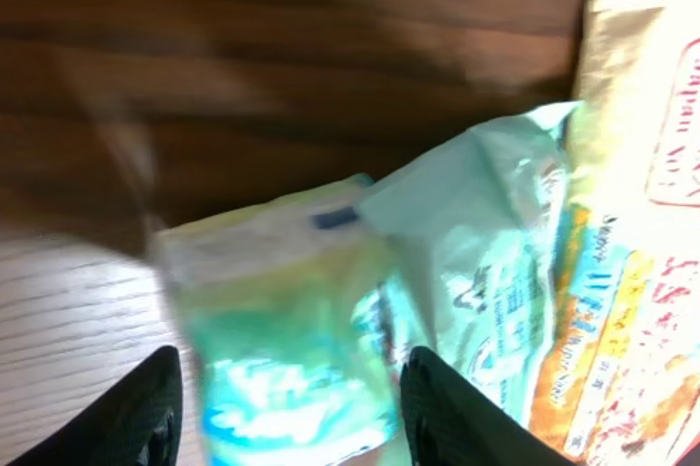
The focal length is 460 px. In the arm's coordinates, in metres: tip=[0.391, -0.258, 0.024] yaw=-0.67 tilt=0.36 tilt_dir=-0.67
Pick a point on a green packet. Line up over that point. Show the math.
Green packet: at (287, 287)
Where the gripper would land: (283, 374)
Offset right in the image ≈ 0.001 m
Offset up in the image ≈ 0.021 m
Image right, in the arm's axes = (cos(yaw), sin(yaw)) = (cos(-0.67), sin(-0.67)) = (0.784, -0.621)
Image up, in the arm's axes = (-sin(yaw), cos(yaw)) = (0.621, 0.784)
Move = offset right · image right + offset up · image up = 0.001 · (0.784, -0.621) + 0.021 · (0.621, 0.784) = (0.014, 0.016) m
Goal = tip + move = (0.391, -0.258) + (0.014, 0.016) = (0.405, -0.242) m
Length of the move = √(0.014² + 0.016²) = 0.021 m
Lined up before the move (within 0.02 m)? 0.021 ≥ 0.02, so no
